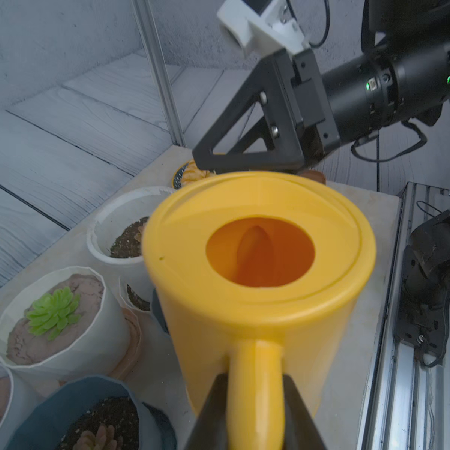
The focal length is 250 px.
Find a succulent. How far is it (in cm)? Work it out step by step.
Position in the image: (51, 314)
Opposite edges: (41, 296), (64, 328)
Span in pixels = √((64 − 41)² + (328 − 296)²) = 39 px
Physical span ≈ 5.1 cm
Distance from the camera = focal length × physical span ÷ span in pixels = 250 × 5.1 ÷ 39 = 32.7 cm
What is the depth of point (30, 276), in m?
0.516
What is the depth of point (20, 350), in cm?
30.7
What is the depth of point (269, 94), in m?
0.166
